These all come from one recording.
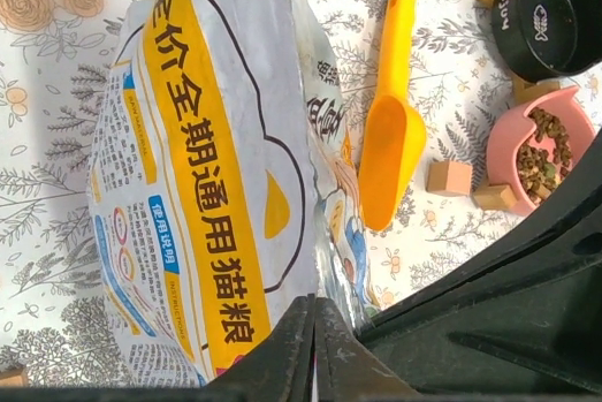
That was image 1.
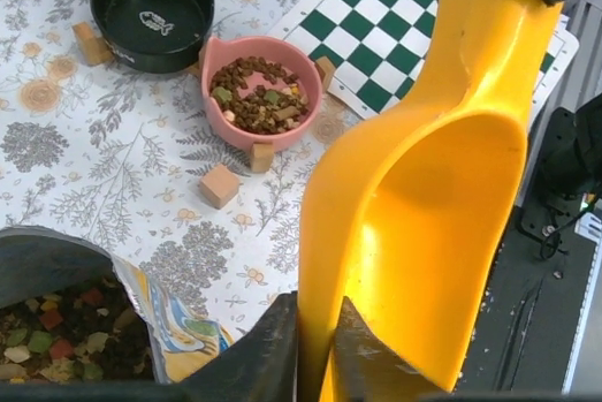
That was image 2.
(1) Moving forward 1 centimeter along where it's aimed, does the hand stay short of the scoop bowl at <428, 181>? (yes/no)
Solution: Yes.
